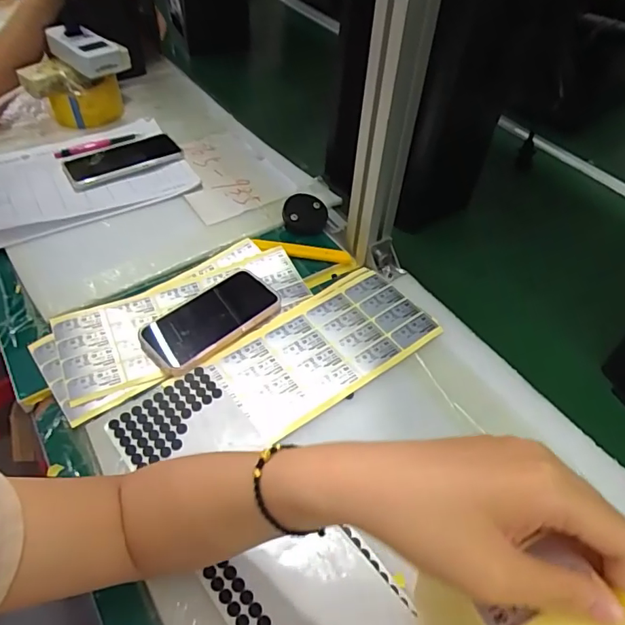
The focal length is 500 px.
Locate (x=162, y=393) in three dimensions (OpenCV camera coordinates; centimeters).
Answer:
(-14.7, 8.0, 49.1)

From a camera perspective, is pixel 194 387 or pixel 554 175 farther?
pixel 554 175

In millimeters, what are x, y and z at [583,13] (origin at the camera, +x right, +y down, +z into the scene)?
(524, -580, 968)

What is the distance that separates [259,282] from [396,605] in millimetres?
353

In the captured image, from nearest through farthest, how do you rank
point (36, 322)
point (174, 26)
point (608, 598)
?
point (608, 598)
point (36, 322)
point (174, 26)

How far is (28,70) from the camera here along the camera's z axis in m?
0.772

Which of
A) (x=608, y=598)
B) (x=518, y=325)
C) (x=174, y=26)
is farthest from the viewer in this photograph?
(x=174, y=26)

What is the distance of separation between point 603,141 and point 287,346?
3.203 feet

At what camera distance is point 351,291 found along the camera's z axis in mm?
586

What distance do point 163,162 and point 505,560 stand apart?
0.691 metres

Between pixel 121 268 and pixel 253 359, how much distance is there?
0.213 metres

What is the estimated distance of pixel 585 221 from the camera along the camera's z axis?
853 mm

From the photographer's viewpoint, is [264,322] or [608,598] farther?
[264,322]

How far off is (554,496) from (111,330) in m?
0.468

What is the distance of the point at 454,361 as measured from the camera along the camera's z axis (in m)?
0.531

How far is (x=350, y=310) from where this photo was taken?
564 millimetres

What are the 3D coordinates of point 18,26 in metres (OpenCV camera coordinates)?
(-0.474, -0.461, 0.806)

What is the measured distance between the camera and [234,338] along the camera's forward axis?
1.757 feet

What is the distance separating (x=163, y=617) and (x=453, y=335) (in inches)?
14.80

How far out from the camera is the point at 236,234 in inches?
25.38

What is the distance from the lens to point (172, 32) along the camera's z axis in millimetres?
1129

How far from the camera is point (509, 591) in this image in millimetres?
198
